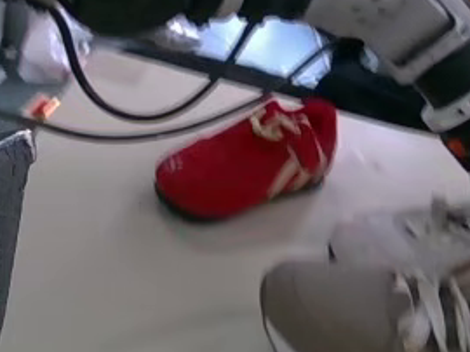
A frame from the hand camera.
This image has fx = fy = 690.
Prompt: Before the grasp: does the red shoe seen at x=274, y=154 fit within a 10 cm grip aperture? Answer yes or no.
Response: yes

